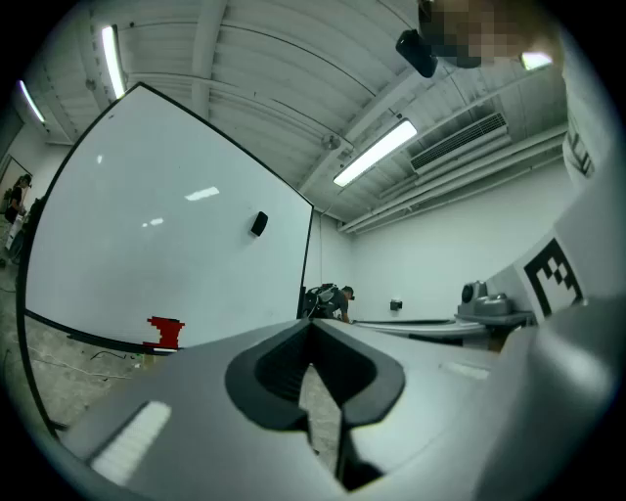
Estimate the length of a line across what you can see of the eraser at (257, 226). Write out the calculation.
Actual size ≈ 11.3 cm
Endpoints: (254, 236), (264, 212)
Size in pixels = √((264 - 254)² + (236 - 212)²) = 26 px
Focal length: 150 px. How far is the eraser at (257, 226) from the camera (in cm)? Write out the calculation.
Distance from the camera = focal length × actual size / size in pixels = 150 × 11.3 / 26 = 65.2 cm
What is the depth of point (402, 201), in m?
1.85
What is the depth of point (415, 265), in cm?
185.0
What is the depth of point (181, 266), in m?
0.37
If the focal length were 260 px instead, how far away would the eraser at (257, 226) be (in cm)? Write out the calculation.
Distance from the camera = focal length × actual size / size in pixels = 260 × 11.3 / 26 = 113.0 cm
